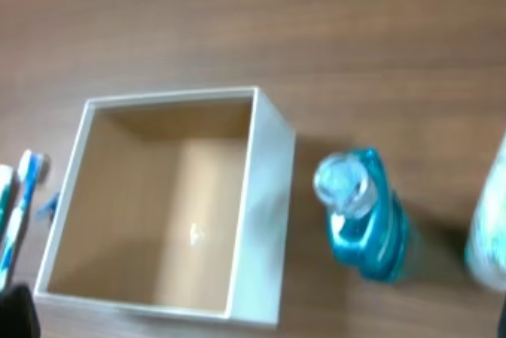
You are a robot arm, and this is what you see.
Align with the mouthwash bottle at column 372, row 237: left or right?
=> right
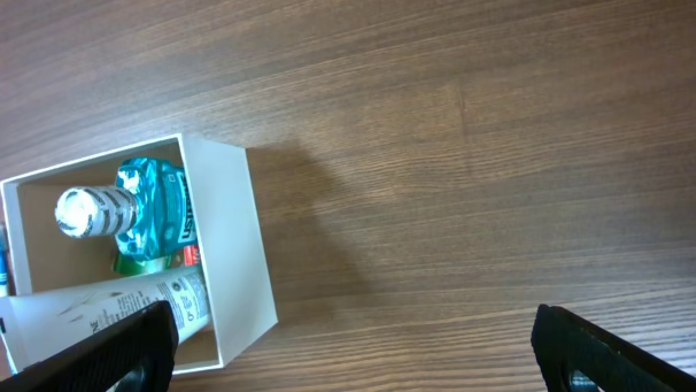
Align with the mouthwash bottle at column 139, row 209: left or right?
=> left
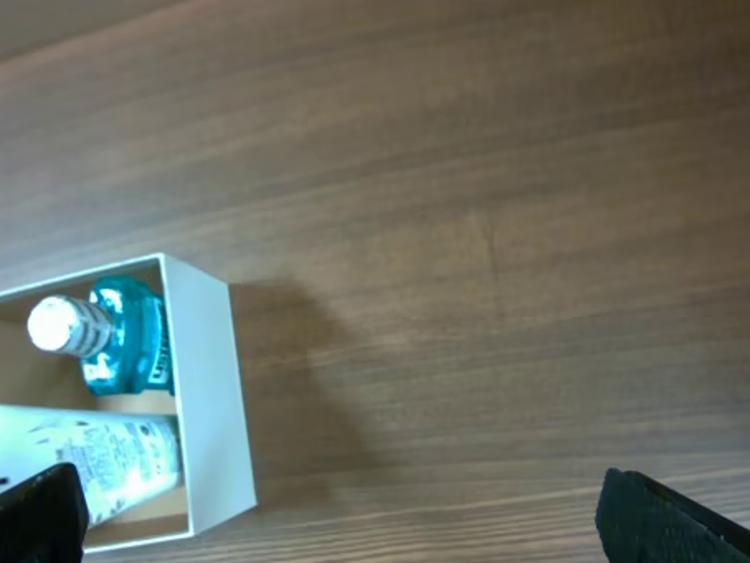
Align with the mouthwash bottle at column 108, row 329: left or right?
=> left
